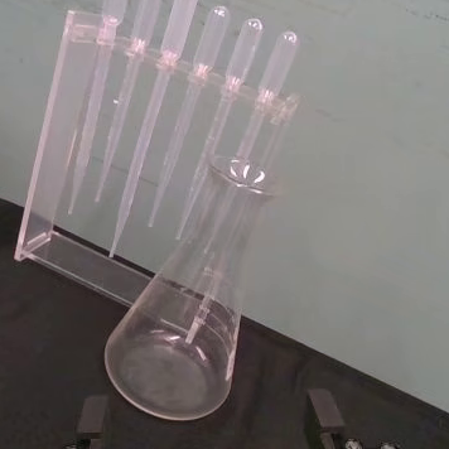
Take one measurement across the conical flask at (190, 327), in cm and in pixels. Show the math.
Real size ≈ 15.2 cm
Endpoints: (143, 409), (272, 188)
Size in the image = √((272 − 143)² + (409 − 188)²) = 256 px
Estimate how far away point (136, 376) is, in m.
0.31
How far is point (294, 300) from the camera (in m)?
0.70
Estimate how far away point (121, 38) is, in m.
0.34
